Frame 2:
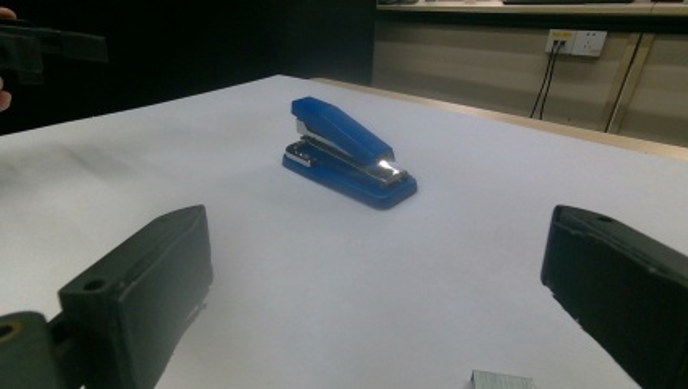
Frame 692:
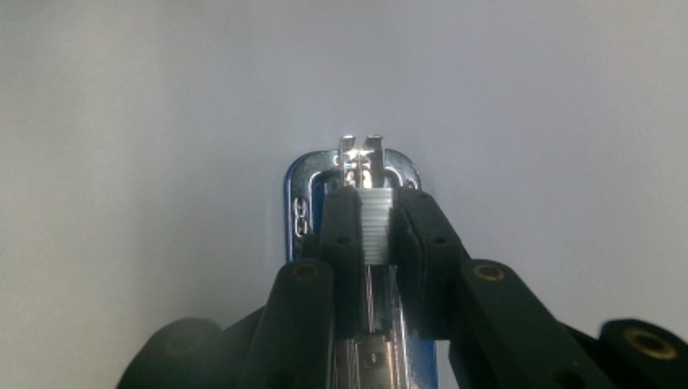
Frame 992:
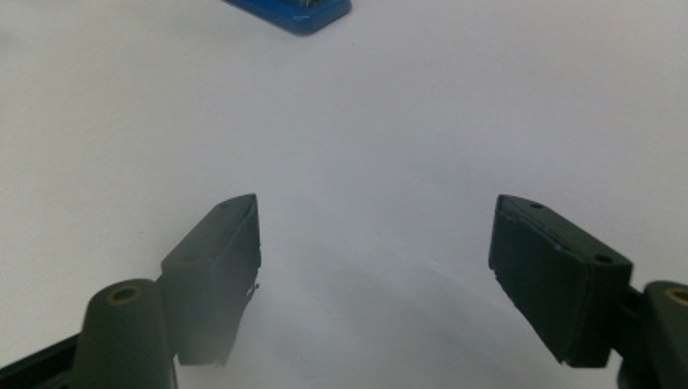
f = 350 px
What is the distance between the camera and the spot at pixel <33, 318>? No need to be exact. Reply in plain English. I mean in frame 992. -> 0.13 m, roughly.
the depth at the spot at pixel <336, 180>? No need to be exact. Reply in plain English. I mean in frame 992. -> It's 0.16 m away.
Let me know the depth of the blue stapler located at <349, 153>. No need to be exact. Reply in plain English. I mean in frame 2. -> 0.29 m, roughly.
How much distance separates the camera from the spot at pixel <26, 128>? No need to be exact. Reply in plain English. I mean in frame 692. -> It's roughly 0.15 m from the lens.
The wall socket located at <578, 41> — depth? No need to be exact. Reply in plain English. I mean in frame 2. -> It's roughly 1.21 m from the lens.
